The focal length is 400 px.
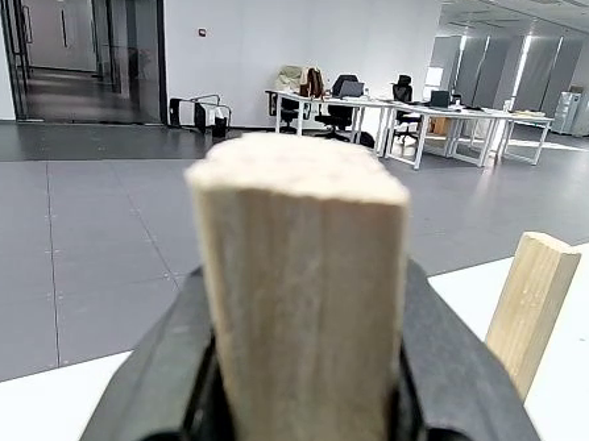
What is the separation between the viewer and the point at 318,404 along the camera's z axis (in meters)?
0.059

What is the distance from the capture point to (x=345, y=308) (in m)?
0.054

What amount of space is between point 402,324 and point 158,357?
0.037 m

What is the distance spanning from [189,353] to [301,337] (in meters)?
0.017

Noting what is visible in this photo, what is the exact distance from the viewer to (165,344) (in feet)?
0.204

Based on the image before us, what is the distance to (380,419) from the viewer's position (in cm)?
5.8

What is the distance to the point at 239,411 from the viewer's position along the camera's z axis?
2.40 inches

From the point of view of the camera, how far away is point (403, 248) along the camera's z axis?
2.06 inches

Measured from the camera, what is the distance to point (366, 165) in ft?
0.199

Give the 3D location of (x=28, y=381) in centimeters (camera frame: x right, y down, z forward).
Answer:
(-26.8, 16.4, 42.7)

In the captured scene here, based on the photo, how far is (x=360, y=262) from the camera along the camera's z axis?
0.053m

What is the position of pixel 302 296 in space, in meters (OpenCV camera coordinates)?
(0.001, 0.011, 0.055)

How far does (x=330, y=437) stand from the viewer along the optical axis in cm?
6.0

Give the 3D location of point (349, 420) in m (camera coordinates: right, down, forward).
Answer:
(0.008, 0.031, 0.059)
